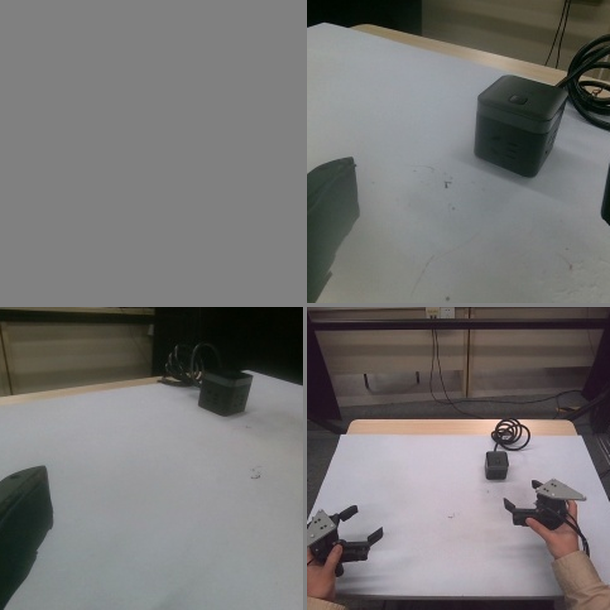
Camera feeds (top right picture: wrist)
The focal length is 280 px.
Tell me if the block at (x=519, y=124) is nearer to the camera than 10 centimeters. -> Nope.
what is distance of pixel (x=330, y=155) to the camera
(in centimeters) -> 24.4
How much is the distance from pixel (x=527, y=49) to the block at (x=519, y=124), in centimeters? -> 140.0
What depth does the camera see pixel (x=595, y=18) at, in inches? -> 48.4
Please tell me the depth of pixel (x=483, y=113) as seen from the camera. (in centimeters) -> 21.4
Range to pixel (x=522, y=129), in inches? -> 8.0
